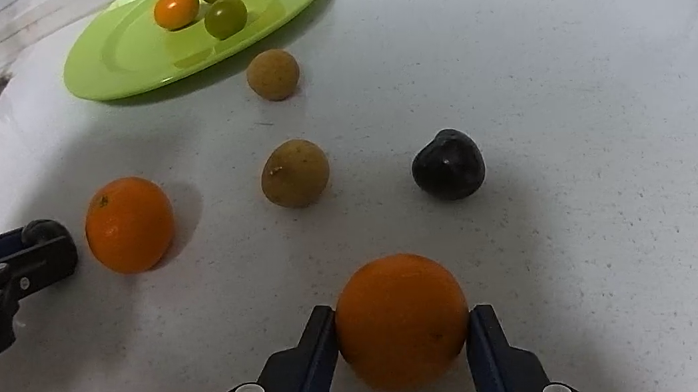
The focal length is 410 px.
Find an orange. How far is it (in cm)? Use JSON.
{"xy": [401, 308], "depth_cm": 10.2}
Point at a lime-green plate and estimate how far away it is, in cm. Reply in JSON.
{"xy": [124, 56], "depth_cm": 23.7}
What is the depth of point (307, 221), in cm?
16.1
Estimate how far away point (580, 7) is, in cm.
25.8
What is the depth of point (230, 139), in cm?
18.9
